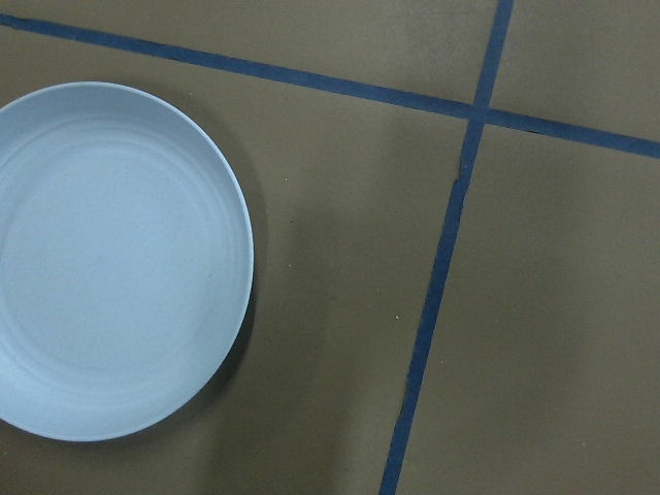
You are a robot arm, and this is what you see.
Distance, point x=226, y=101 to point x=73, y=19? Give it in cm. Round it.
13cm
Tell me how far into the scene point x=574, y=99 sits, measured from the camera. Give it in cm. Round it.
31cm
i need the depth for point x=617, y=210
Give it in cm. Round it.
30cm
